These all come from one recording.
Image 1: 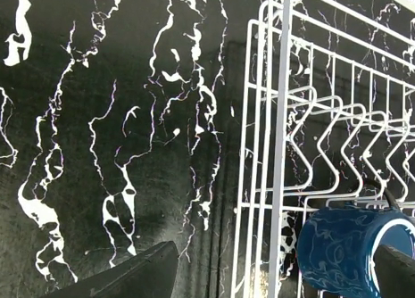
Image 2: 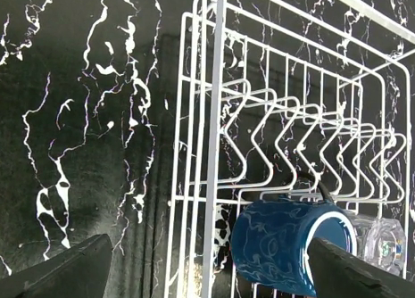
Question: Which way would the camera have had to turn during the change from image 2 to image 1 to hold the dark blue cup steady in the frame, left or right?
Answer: right

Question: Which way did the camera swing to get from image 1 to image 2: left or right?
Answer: right

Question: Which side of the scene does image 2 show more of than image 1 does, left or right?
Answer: right

